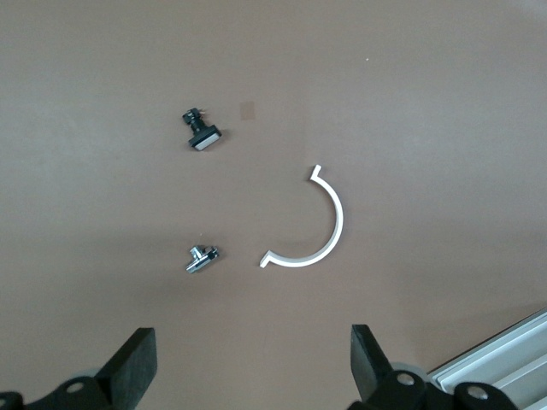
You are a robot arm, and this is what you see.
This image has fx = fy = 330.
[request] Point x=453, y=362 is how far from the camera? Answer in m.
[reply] about 0.589 m
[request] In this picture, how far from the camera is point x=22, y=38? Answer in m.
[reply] about 0.536 m
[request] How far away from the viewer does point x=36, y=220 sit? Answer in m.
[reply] about 0.565 m
